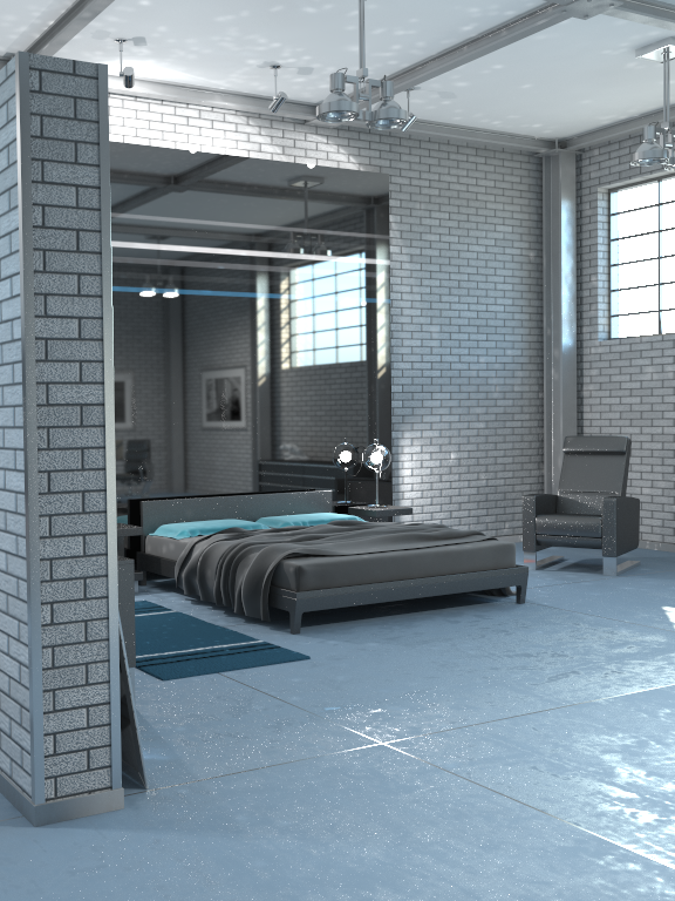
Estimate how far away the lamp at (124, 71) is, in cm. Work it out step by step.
Edge pixels: (122, 38), (126, 89)
Physical size: about 36.5 cm
Apparent size = sqrt((126 - 122)^2 + (89 - 38)^2) = 51 px
Focal length: about 1040 px
Depth = focal length * physical size / apparent size = 1040 * 36.5 / 51 = 744.3 cm
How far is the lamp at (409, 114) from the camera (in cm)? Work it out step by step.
Edge pixels: (414, 88), (407, 130)
Physical size: about 35.7 cm
Apparent size = sqrt((414 - 407)^2 + (130 - 88)^2) = 43 px
Depth = focal length * physical size / apparent size = 1040 * 35.7 / 43 = 863.4 cm
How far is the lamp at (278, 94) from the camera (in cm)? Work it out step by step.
Edge pixels: (277, 63), (275, 113)
Physical size: about 38.7 cm
Apparent size = sqrt((277 - 275)^2 + (113 - 63)^2) = 50 px
Depth = focal length * physical size / apparent size = 1040 * 38.7 / 50 = 805.0 cm
